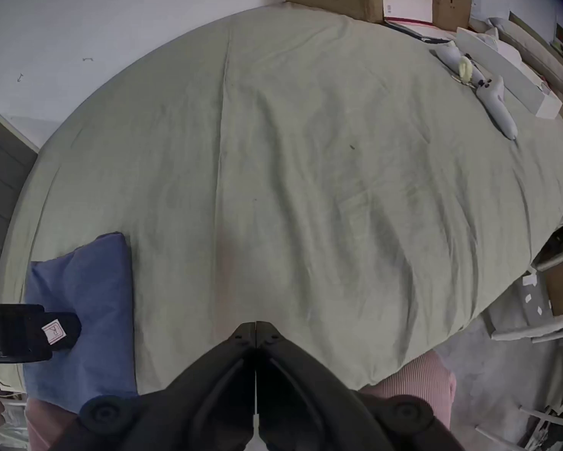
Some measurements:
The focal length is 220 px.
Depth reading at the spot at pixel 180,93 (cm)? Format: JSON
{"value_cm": 30.8}
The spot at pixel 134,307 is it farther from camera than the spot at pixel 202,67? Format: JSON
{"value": false}
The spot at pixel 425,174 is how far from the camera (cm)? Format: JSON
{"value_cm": 17.2}
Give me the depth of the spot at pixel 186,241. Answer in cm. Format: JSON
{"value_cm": 17.8}
